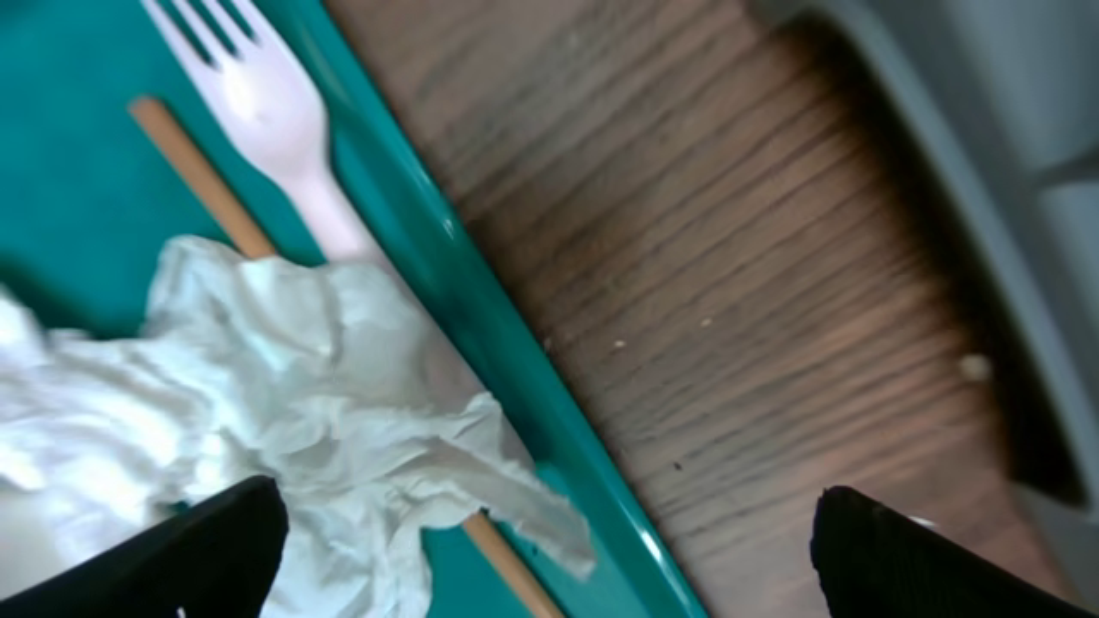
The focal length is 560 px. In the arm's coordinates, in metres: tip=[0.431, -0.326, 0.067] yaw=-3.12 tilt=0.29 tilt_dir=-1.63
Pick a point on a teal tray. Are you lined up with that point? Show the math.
Teal tray: at (100, 203)
Where the gripper would land: (543, 408)
Error right in the image: about -0.116 m
Error up in the image: about 0.052 m
Image right, in the arm's axes = (cos(yaw), sin(yaw)) = (cos(-3.12), sin(-3.12)) = (-1.000, -0.022)
Image up, in the arm's axes = (-sin(yaw), cos(yaw)) = (0.022, -1.000)
Move = error right * image right + error up * image up = -0.116 * (-1.000, -0.022) + 0.052 * (0.022, -1.000) = (0.117, -0.049) m
Goal = tip + move = (0.431, -0.326) + (0.117, -0.049) = (0.548, -0.375) m
Distance to move = sqrt(0.117^2 + (-0.049)^2) = 0.127 m
Lined up (within 0.02 m)? 0.127 >= 0.02, so no
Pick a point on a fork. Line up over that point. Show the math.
Fork: at (249, 78)
Where the gripper would land: (543, 408)
Error right in the image: about -0.071 m
Error up in the image: about 0.082 m
Image right, in the arm's axes = (cos(yaw), sin(yaw)) = (cos(-3.12), sin(-3.12)) = (-1.000, -0.022)
Image up, in the arm's axes = (-sin(yaw), cos(yaw)) = (0.022, -1.000)
Move = error right * image right + error up * image up = -0.071 * (-1.000, -0.022) + 0.082 * (0.022, -1.000) = (0.073, -0.080) m
Goal = tip + move = (0.431, -0.326) + (0.073, -0.080) = (0.504, -0.406) m
Distance to move = sqrt(0.073^2 + (-0.080)^2) = 0.108 m
Lined up already (within 0.02 m)? 0.108 >= 0.02, so no
